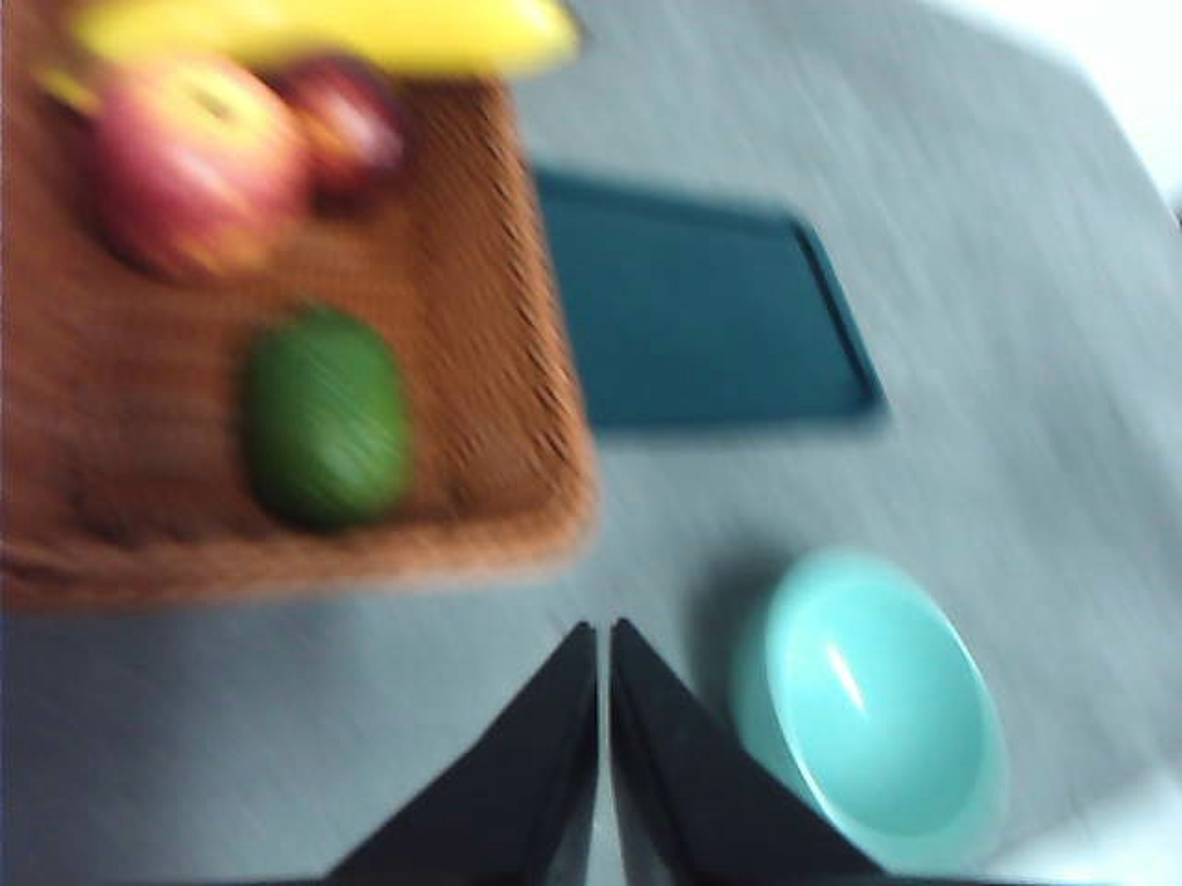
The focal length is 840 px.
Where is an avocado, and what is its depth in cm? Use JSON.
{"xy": [327, 419], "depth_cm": 26.2}
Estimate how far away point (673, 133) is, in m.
0.531
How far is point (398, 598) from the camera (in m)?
0.309
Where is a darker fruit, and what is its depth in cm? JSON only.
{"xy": [351, 117], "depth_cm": 31.8}
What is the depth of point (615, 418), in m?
0.403
